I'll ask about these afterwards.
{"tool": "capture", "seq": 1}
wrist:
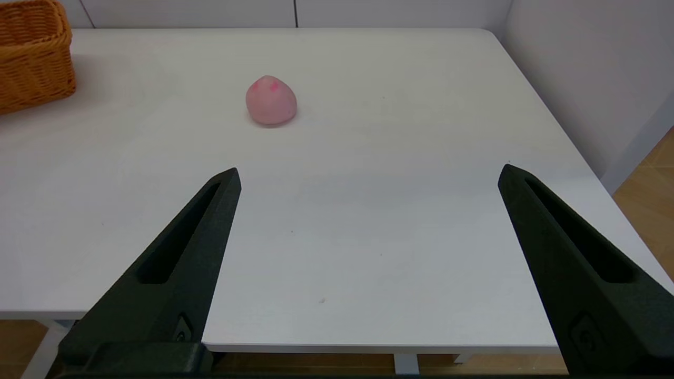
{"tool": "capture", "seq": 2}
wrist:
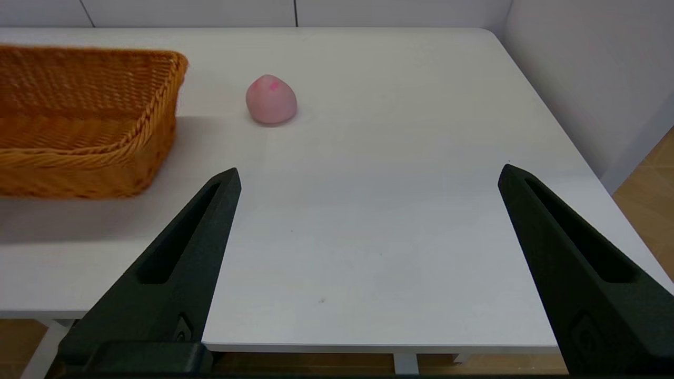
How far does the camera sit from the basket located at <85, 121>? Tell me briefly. Close to 16.9 inches.
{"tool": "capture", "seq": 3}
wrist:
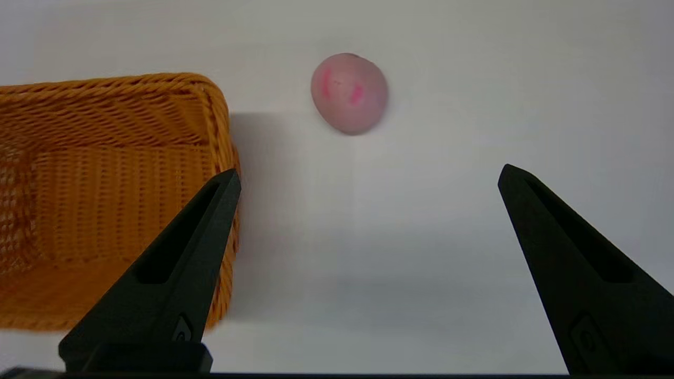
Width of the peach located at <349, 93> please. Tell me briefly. roughly 2.9 inches
